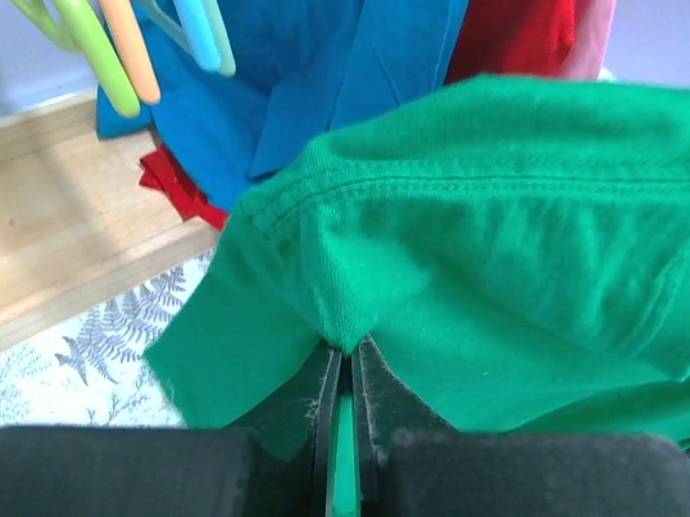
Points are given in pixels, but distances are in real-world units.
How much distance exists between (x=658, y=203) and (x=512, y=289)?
0.142ft

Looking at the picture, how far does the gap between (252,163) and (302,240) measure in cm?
47.4

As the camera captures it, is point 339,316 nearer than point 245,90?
Yes

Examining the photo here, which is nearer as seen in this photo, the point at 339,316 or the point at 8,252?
the point at 339,316

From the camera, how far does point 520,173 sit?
12.5cm

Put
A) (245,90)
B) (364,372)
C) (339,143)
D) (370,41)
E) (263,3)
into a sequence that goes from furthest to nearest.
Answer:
1. (245,90)
2. (263,3)
3. (370,41)
4. (339,143)
5. (364,372)

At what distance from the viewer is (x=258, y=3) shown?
0.52 metres

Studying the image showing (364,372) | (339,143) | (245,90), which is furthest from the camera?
(245,90)

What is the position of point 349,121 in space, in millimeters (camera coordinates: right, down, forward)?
(4, -108, 399)

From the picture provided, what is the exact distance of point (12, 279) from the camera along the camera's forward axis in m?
0.53

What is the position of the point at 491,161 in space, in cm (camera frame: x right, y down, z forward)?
(3.7, -2.4, 12.6)

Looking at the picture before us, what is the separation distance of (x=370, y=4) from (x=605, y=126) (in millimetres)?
258

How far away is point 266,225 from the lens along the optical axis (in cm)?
13.2

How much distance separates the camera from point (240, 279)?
15.1cm

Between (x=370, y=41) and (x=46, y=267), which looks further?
(x=46, y=267)

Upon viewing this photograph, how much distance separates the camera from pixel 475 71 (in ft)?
1.30

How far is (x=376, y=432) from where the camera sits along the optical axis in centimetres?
7.6

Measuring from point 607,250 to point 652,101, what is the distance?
4.0 cm

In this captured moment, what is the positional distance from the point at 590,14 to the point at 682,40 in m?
0.41

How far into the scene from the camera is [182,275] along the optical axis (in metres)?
0.57

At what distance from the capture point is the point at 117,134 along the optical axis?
0.63 metres

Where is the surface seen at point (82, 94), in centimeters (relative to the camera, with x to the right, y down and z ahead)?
(-31.8, -19.8, 61.3)

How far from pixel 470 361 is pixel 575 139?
70 mm
